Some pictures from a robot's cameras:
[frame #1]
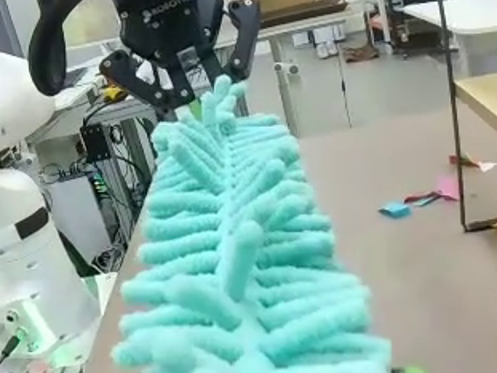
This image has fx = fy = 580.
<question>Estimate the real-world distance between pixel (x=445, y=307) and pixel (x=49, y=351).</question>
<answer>0.55 m</answer>
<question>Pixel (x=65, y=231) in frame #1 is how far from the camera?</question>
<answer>2.42 m</answer>
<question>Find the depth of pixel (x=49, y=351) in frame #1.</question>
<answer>0.76 m</answer>
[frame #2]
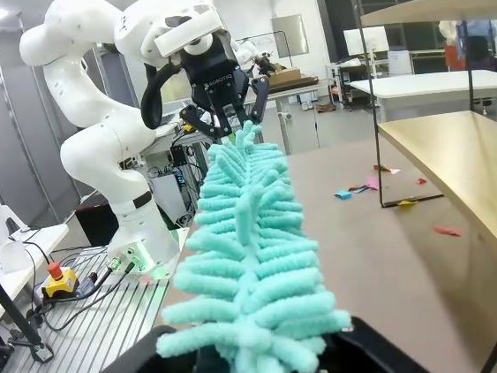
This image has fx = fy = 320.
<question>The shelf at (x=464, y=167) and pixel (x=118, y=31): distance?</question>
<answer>0.52 m</answer>
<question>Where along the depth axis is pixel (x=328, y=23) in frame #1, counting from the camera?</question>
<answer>2.06 m</answer>
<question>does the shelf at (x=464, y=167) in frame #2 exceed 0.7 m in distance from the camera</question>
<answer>no</answer>
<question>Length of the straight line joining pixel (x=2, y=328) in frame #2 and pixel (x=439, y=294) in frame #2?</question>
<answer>0.93 m</answer>
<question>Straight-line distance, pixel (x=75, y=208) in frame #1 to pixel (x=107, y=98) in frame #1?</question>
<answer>0.49 m</answer>
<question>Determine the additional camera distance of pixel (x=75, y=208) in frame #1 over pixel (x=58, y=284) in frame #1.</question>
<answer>1.60 m</answer>
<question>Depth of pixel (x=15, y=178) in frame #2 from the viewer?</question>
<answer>2.88 m</answer>
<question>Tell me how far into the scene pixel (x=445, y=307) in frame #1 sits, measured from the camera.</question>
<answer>0.48 m</answer>
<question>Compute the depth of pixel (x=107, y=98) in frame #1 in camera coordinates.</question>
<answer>2.28 m</answer>
